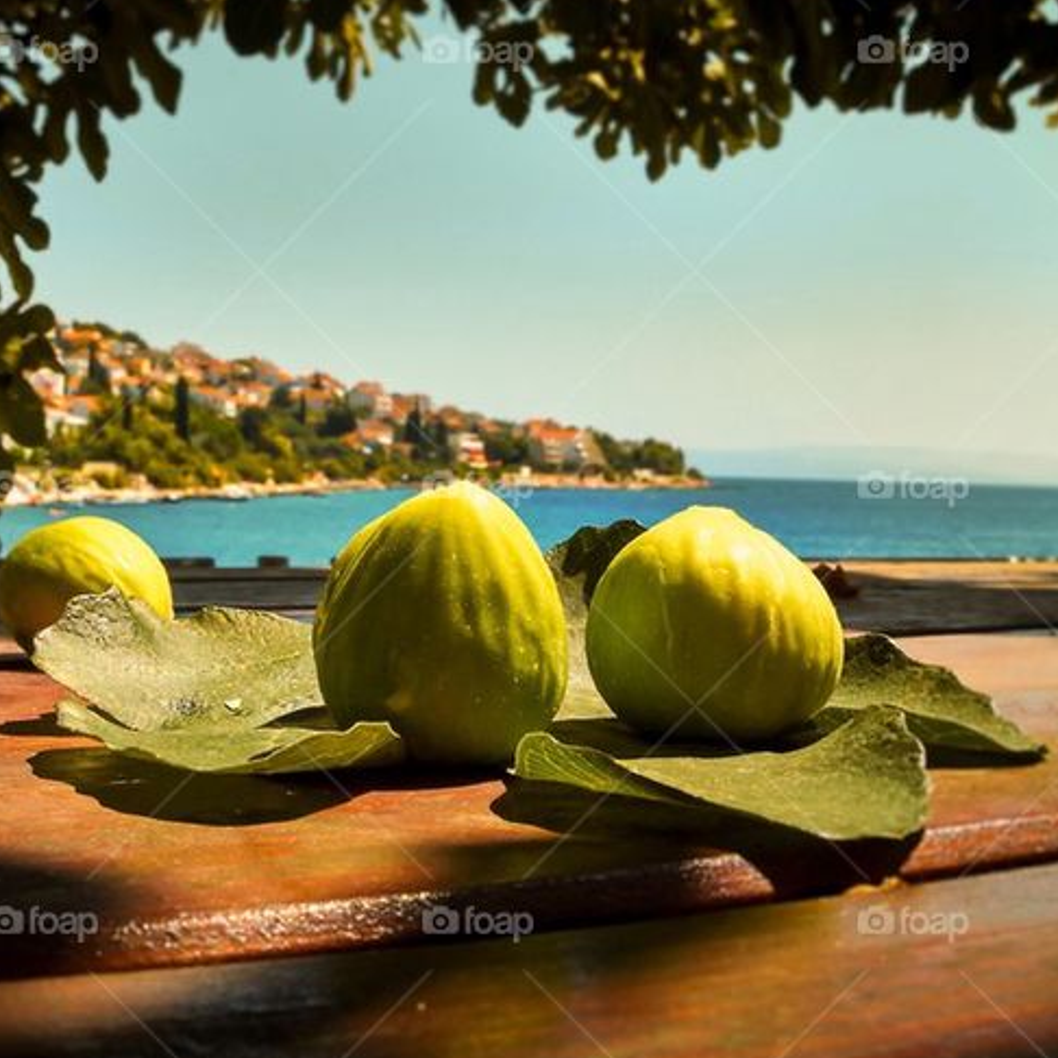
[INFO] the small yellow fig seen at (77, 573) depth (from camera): 46.6 centimeters
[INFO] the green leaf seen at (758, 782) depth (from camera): 29.9 centimeters
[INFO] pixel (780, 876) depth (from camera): 27.3 centimeters
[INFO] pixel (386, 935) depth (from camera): 25.1 centimeters
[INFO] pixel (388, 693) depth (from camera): 34.1 centimeters
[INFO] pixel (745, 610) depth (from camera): 34.7 centimeters
